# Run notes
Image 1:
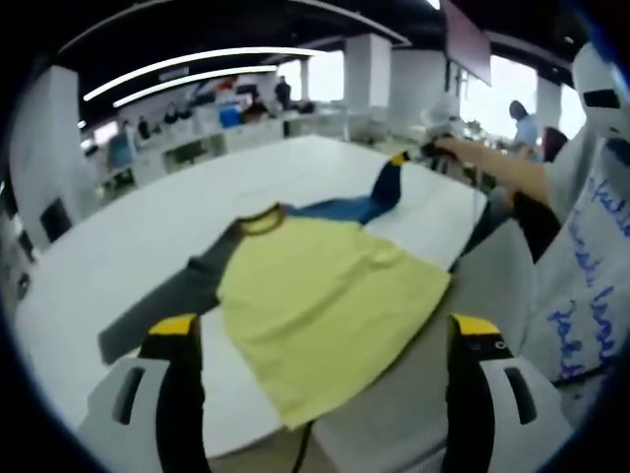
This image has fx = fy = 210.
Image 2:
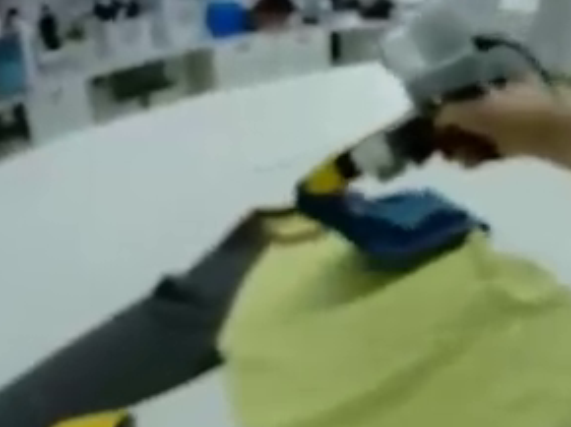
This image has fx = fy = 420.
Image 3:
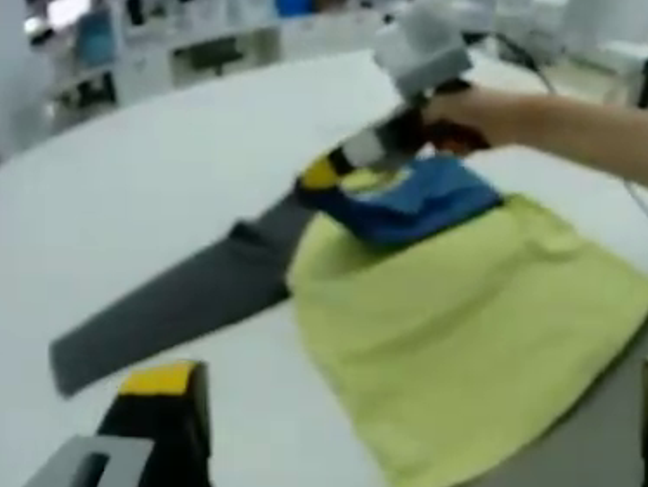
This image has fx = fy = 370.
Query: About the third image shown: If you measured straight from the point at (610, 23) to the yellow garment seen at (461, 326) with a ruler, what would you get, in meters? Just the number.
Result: 4.932
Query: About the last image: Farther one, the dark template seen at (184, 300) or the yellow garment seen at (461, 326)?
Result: dark template
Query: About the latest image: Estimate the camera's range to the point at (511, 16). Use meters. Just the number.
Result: 2.709
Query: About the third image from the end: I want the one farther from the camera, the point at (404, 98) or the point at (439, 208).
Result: point at (404, 98)
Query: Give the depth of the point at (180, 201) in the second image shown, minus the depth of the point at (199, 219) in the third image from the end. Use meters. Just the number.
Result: 0.117
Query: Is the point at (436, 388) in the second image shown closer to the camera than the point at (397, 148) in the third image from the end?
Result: yes
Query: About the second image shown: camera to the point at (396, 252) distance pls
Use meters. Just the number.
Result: 0.435
